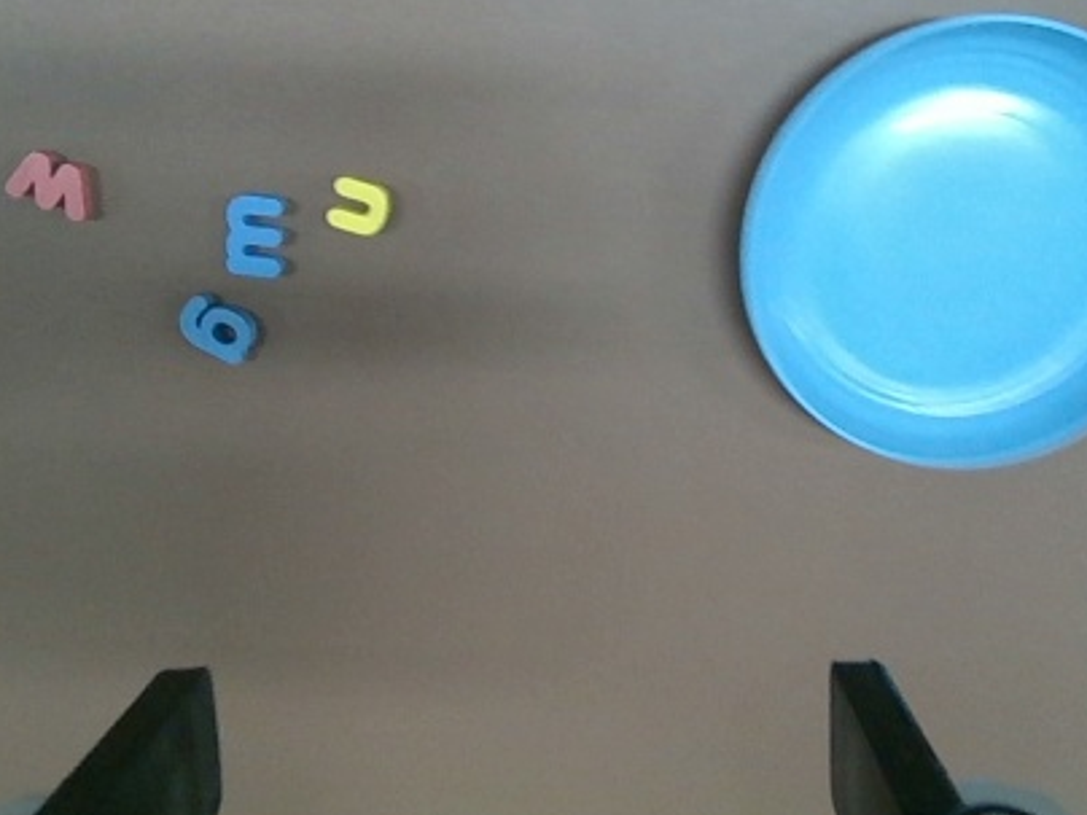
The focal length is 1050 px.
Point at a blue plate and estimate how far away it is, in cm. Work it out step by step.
Location: (980, 216)
Endpoints: (976, 17), (976, 466)
Size in the image = 466 - 17 = 449 px
Real size: about 19.6 cm
Distance = focal length * real size / size in the image = 1050 * 19.6 / 449 = 45.8 cm
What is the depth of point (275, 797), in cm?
54.8
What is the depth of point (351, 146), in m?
0.453
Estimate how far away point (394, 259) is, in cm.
46.7
